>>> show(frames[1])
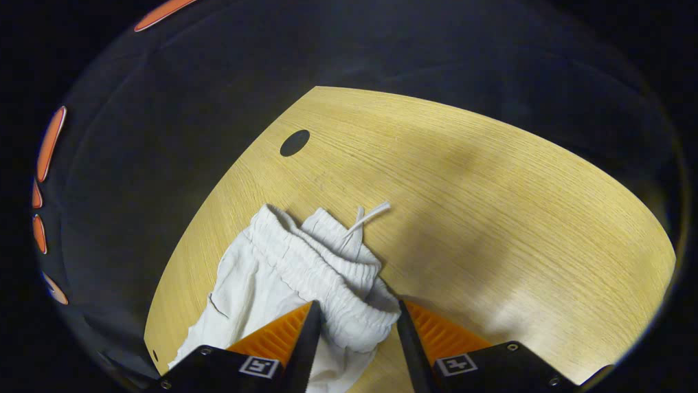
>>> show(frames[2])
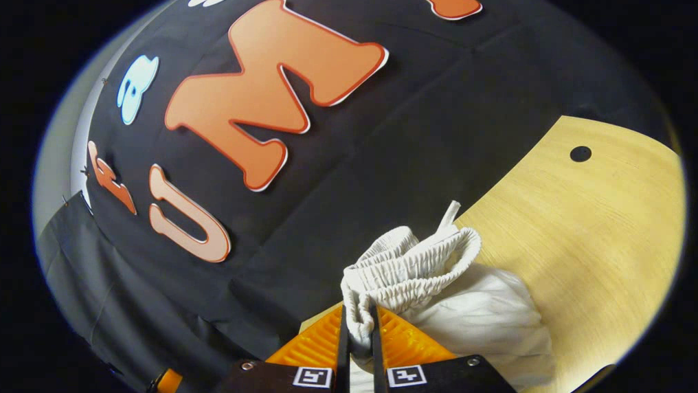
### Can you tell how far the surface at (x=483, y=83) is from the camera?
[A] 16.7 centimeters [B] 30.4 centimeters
B

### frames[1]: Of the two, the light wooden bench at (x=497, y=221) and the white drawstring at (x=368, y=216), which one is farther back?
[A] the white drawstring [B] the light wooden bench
A

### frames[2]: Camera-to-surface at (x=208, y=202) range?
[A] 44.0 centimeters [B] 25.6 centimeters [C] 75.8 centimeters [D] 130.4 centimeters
A

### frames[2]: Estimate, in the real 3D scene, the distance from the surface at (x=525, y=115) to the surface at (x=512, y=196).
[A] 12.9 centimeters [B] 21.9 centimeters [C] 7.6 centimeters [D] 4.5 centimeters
B

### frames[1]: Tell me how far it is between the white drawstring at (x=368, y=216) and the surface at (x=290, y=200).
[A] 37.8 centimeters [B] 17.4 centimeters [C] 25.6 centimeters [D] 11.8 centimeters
D

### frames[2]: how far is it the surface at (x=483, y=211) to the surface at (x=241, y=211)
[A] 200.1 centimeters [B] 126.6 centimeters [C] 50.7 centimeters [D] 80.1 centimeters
C

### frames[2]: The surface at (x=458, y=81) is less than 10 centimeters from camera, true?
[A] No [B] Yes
A

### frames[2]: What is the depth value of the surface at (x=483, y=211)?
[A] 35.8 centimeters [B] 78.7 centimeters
A

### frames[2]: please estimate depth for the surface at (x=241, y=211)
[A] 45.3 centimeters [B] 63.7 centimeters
A

